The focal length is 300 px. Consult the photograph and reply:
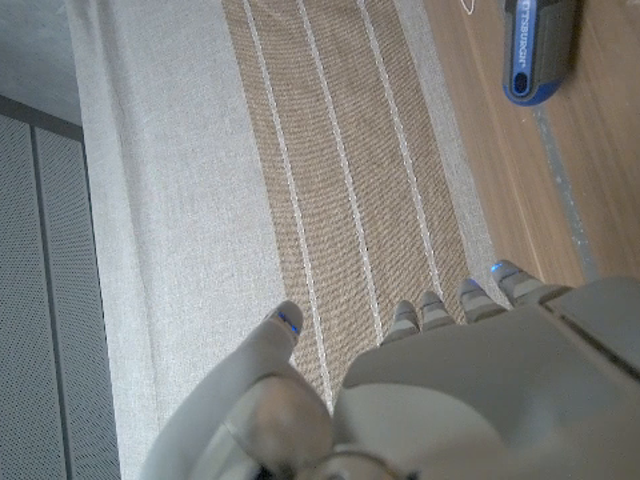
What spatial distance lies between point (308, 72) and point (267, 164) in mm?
172

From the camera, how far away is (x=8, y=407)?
2.851 feet

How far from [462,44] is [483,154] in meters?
0.123

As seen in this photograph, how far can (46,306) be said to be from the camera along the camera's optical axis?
972 millimetres

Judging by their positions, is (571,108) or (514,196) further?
(514,196)

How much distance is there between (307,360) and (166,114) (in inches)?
21.87

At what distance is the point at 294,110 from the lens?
565 millimetres

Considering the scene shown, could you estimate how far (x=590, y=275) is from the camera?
196mm

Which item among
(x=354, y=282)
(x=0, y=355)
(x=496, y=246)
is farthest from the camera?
(x=0, y=355)

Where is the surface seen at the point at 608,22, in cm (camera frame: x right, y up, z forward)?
(14.0, 9.7, 13.4)

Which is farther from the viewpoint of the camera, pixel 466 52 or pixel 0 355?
pixel 0 355

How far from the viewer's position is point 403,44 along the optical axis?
0.502 meters

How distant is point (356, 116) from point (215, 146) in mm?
290

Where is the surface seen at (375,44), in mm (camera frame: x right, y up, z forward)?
(99, 311, 521)

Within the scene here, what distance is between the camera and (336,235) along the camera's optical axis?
520 millimetres

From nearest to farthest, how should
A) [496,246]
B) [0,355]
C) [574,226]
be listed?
[574,226], [496,246], [0,355]

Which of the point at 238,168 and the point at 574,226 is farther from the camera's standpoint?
the point at 238,168

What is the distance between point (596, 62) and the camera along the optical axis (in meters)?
0.148

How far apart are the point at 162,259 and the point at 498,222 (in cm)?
62.4

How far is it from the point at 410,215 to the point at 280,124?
0.288 m

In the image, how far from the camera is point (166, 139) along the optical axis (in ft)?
2.192

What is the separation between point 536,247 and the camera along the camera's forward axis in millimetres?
274

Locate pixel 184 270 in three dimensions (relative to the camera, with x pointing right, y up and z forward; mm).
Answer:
(-266, -57, 619)
